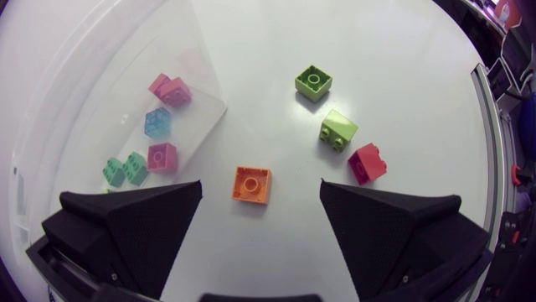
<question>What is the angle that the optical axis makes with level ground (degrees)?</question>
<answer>70</answer>
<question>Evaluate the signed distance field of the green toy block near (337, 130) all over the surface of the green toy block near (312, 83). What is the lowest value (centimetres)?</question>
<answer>3.0</answer>
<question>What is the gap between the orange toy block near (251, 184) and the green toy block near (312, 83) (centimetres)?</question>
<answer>9.2</answer>
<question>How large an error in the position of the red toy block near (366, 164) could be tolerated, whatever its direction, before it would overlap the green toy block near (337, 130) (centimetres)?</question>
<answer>1.1</answer>
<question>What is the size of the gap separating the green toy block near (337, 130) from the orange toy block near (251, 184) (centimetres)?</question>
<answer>6.0</answer>
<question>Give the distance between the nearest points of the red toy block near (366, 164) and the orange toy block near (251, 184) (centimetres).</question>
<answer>8.0</answer>
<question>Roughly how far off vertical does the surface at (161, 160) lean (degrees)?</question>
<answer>4</answer>
